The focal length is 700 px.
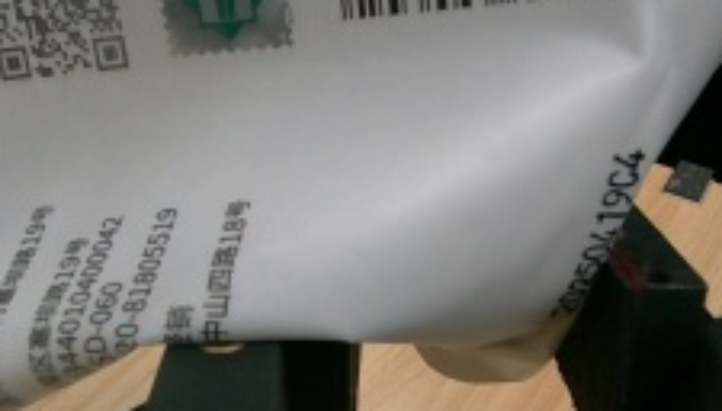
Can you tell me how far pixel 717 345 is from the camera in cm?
6.8

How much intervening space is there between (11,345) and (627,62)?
2.63 inches

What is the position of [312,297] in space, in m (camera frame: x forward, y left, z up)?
(0.066, 0.004, -0.009)

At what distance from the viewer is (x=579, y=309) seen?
78 mm

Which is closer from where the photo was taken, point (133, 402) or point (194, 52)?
point (194, 52)

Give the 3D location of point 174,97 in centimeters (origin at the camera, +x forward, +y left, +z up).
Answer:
(7.6, 2.0, 1.2)

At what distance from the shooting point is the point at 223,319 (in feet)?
0.221

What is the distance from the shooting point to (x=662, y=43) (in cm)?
6.5

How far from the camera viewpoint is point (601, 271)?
7.5 centimetres

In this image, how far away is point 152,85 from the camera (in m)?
0.076

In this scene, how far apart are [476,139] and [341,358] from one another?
0.026 m

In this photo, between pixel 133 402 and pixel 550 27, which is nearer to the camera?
pixel 550 27

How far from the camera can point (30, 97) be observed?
76mm

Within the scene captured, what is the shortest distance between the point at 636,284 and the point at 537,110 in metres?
0.020

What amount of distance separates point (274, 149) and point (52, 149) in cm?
2.5

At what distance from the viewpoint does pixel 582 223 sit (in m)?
0.070

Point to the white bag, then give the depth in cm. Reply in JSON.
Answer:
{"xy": [348, 126], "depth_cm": 7.1}

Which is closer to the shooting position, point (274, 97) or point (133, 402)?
point (274, 97)
